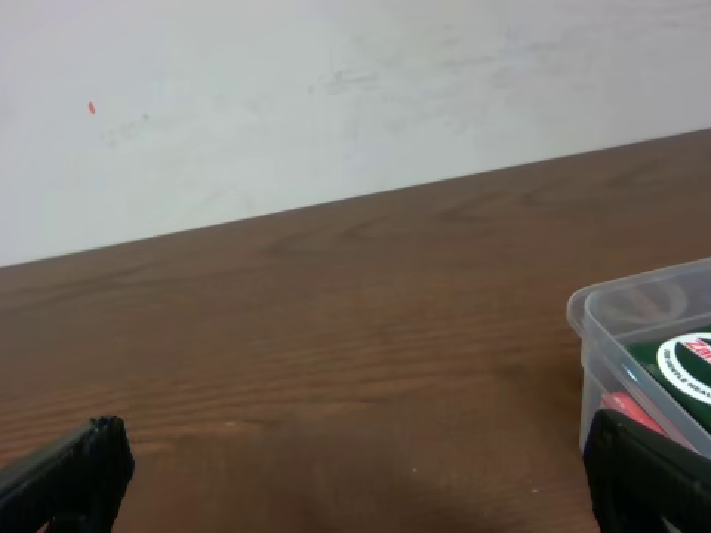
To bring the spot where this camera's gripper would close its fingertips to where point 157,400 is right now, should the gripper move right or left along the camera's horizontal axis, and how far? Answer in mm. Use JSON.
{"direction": "left", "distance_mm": 147}

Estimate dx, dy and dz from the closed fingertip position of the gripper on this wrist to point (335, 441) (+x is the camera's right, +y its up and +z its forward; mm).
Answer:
(-10, -77, 209)

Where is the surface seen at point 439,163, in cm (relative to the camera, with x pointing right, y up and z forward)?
(10.4, 12.8, 60.3)

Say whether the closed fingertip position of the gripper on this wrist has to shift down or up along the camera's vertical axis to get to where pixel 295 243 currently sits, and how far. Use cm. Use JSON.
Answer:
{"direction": "up", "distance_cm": 6.0}

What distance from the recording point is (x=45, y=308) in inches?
19.98

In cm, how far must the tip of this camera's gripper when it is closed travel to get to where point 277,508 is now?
20.8

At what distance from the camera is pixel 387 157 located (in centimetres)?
59.0

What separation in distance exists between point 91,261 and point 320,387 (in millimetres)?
399

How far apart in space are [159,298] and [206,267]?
0.209ft

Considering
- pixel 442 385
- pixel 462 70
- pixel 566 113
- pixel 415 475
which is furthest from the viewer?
pixel 566 113

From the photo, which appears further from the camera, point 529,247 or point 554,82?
point 554,82

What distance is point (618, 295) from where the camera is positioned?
0.795 feet

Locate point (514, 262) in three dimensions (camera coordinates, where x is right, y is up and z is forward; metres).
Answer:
(0.145, 0.003, 0.443)

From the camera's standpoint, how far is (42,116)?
1.700ft

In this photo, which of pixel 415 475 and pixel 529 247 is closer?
pixel 415 475

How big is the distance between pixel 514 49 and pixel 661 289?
389 mm

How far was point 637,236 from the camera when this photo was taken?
45.0 centimetres

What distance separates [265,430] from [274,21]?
408 mm

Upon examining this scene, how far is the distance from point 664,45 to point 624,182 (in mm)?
176

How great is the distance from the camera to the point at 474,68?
1.800ft

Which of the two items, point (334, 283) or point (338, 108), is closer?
point (334, 283)

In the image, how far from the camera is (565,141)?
1.996ft

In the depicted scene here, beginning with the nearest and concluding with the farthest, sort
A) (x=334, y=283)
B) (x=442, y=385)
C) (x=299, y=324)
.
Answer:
(x=442, y=385) < (x=299, y=324) < (x=334, y=283)

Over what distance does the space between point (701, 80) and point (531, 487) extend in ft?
1.919

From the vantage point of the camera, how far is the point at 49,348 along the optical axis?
0.440 meters

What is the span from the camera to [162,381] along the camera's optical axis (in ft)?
1.239

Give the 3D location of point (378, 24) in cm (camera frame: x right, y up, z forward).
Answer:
(2.4, 25.8, 51.3)
